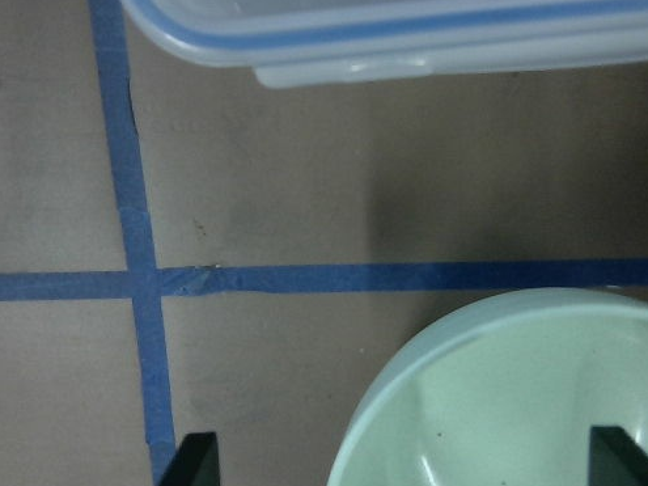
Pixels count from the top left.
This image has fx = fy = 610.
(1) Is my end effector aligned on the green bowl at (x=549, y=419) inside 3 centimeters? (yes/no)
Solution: no
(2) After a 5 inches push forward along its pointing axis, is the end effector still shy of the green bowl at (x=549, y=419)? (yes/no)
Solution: no
